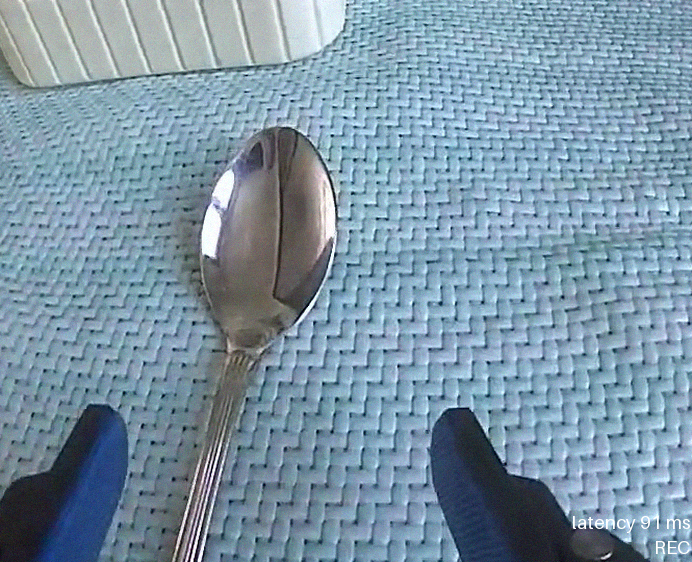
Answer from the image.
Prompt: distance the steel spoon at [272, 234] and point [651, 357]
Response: 111 mm.

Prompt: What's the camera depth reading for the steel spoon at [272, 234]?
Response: 174 mm.

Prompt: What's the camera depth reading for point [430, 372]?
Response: 166 mm.

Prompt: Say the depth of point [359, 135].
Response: 217 mm.

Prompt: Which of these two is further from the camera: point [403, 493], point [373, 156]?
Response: Point [373, 156].

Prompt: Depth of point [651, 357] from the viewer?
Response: 161 mm.

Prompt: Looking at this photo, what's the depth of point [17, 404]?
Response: 167 mm.

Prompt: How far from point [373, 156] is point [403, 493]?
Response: 113 mm.

